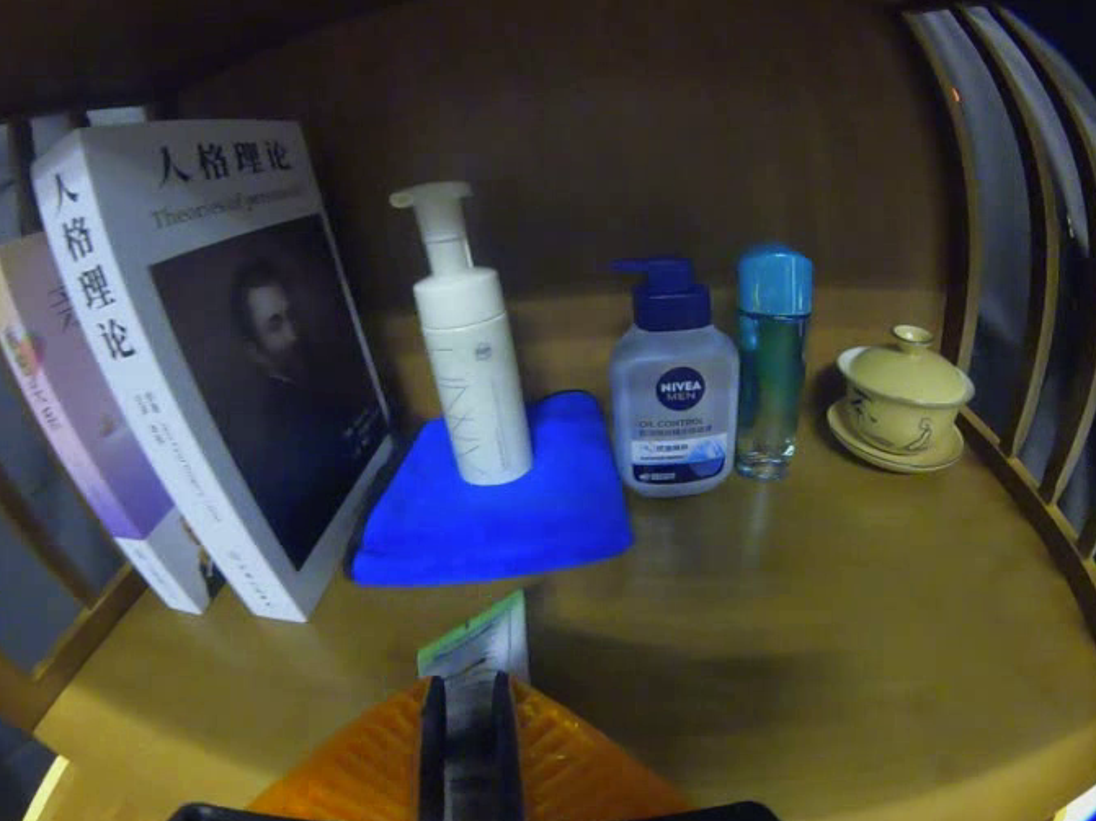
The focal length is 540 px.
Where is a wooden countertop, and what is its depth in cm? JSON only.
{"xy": [842, 634], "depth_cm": 17.6}
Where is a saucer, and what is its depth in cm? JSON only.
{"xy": [923, 462], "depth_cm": 22.8}
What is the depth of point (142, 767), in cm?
17.4
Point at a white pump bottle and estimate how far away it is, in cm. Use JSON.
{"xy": [469, 348], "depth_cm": 24.9}
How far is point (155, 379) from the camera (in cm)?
16.7
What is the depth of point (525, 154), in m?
0.267
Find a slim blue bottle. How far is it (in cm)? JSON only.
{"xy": [773, 356], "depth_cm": 22.7}
